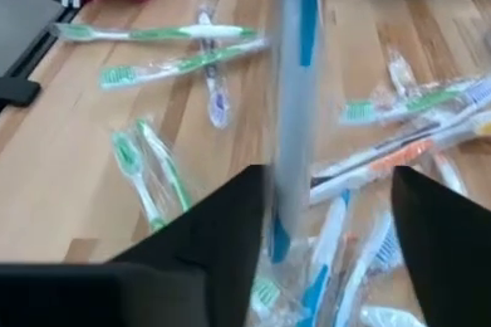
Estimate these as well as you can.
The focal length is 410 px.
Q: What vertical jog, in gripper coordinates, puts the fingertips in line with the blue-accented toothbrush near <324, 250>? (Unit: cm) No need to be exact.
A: Down: 10 centimeters.
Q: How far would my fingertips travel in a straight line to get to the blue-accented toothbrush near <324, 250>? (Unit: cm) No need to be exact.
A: 13 centimeters.
